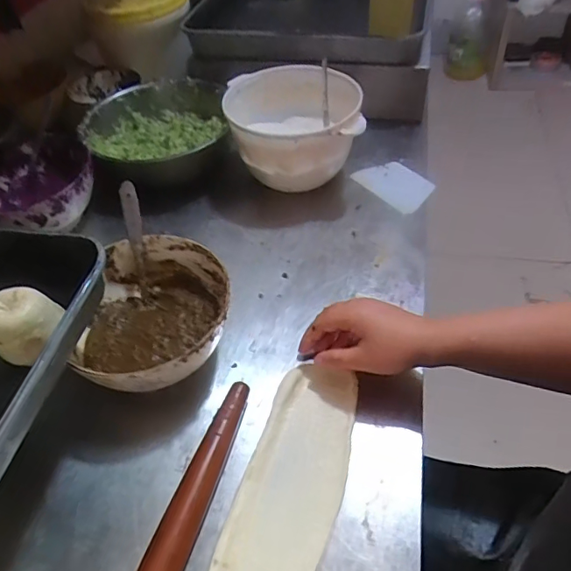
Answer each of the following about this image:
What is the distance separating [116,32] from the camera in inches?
33.96

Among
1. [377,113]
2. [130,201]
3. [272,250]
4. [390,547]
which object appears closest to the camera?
[390,547]

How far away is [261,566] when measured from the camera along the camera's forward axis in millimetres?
405

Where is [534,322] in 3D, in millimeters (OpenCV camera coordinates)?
(200, 30, 404)

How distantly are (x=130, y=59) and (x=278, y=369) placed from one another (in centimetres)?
66.5

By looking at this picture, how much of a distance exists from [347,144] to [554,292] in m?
1.400

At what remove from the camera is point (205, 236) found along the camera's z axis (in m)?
0.673

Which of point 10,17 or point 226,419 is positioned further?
point 10,17

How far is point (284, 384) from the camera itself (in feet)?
1.668

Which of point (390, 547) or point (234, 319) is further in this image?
point (234, 319)

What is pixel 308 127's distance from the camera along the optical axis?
0.781 m

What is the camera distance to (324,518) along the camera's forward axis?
42.8 cm

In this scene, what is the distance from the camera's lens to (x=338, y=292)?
0.594 m

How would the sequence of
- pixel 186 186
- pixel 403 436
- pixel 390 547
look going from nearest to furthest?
pixel 390 547 < pixel 403 436 < pixel 186 186

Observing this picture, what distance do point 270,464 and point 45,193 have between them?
56.0 cm

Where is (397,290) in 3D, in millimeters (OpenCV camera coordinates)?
(130, 6, 588)

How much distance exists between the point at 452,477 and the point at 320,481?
0.161 m

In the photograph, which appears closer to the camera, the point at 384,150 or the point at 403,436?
the point at 403,436

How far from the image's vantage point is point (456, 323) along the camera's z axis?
0.439 meters

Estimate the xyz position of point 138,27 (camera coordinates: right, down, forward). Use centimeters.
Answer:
(-24.8, -43.6, 85.0)

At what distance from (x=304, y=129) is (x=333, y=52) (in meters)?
0.134

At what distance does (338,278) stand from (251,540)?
0.991ft

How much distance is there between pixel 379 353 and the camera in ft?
1.493
